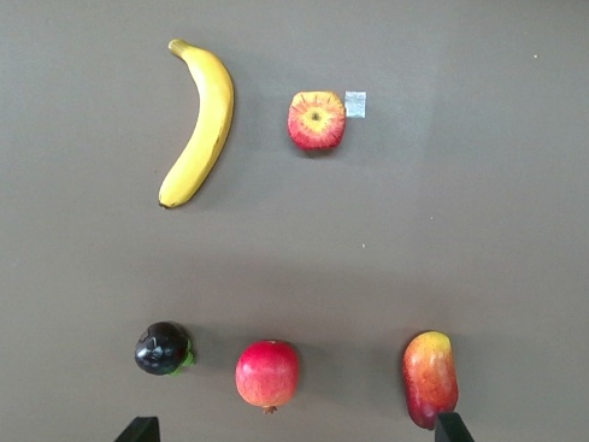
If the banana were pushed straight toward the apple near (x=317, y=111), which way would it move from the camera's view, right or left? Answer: right
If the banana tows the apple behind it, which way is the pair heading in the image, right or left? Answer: left
